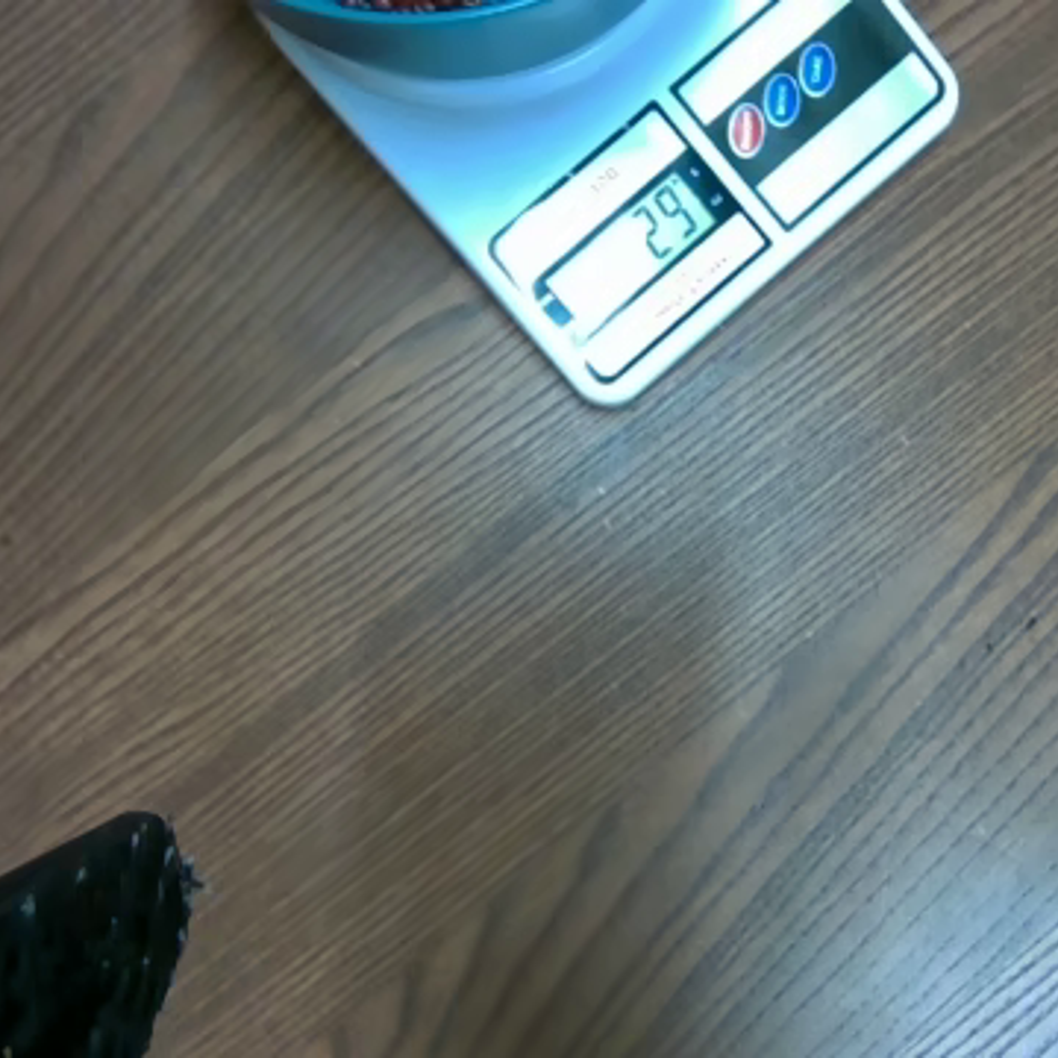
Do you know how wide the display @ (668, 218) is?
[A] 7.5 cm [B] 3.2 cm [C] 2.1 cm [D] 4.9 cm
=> [C] 2.1 cm
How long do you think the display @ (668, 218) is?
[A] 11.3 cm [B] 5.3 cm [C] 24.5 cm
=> [B] 5.3 cm
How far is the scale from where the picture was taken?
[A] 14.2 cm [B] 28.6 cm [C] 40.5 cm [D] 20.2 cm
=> [B] 28.6 cm
